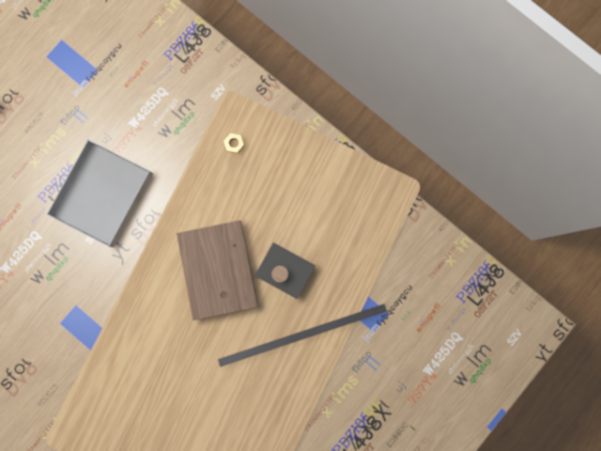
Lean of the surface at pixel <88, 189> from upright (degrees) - 90 deg
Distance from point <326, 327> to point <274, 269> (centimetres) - 12 cm
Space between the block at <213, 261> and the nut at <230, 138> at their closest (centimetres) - 10 cm
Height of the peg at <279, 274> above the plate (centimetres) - 2 cm
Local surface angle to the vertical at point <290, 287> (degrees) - 90 deg
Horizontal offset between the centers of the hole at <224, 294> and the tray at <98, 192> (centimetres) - 24 cm
